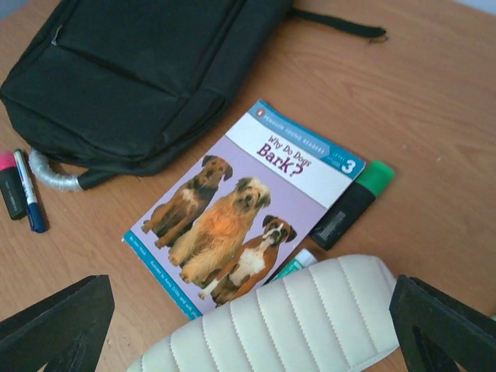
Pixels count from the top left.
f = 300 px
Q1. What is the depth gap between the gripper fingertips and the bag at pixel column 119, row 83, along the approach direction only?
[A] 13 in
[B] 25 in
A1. [A] 13 in

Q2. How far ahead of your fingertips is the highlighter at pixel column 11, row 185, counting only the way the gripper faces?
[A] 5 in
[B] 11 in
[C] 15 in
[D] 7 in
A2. [B] 11 in

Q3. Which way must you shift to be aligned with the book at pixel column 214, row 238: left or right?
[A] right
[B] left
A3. [B] left

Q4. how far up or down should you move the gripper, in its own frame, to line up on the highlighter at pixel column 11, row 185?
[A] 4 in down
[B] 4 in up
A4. [A] 4 in down

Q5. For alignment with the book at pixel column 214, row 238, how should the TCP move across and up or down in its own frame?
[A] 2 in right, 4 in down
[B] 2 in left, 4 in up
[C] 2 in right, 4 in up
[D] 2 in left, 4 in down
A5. [D] 2 in left, 4 in down

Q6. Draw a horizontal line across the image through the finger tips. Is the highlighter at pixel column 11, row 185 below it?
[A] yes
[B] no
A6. [B] no

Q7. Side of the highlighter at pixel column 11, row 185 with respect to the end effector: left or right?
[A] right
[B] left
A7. [B] left

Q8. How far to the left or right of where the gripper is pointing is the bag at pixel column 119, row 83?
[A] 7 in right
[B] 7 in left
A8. [B] 7 in left

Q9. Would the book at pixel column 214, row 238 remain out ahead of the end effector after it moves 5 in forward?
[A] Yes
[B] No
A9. [A] Yes

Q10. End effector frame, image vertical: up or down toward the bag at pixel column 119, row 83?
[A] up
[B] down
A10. [A] up

